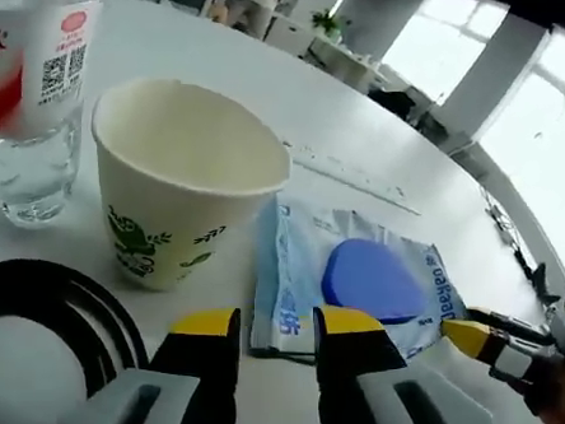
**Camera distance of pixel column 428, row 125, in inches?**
91.9 in.

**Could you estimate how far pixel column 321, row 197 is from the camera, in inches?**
9.9 in.

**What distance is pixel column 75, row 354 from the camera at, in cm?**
7.7 cm.

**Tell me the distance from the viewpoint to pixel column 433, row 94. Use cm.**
272.3 cm.

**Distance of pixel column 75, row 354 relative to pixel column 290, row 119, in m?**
0.338 m.

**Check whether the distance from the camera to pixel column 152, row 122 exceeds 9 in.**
No.

